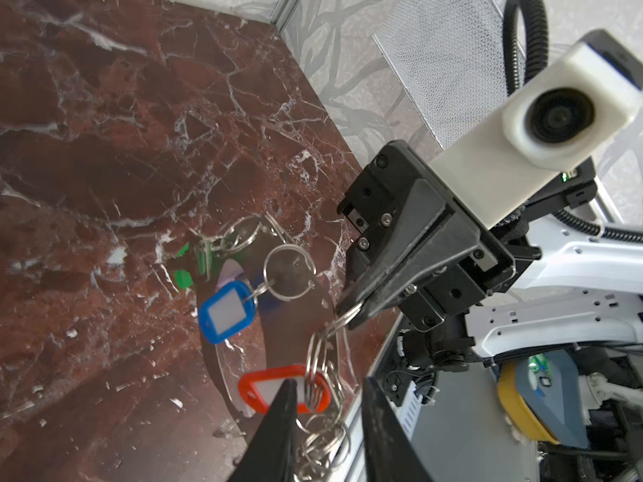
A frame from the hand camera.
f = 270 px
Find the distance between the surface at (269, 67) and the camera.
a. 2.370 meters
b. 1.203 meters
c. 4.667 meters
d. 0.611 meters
d
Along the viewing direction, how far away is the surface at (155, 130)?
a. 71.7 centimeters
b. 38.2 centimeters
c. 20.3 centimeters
b
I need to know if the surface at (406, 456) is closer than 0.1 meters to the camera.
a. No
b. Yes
b
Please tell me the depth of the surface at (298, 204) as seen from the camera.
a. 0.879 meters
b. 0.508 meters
b
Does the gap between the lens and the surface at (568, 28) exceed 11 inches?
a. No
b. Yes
b
